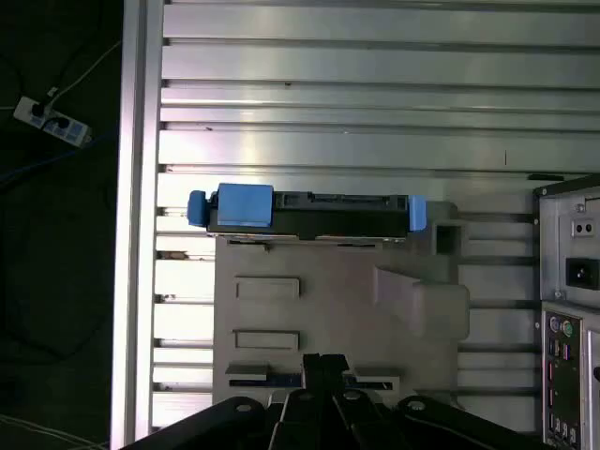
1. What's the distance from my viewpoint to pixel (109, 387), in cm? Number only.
114.7
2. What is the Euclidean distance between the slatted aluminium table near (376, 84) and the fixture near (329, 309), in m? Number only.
0.211
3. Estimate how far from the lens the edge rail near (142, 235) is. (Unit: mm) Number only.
340
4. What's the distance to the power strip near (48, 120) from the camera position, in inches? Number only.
44.7
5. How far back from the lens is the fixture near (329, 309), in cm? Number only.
32.8
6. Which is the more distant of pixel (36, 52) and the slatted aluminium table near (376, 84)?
pixel (36, 52)
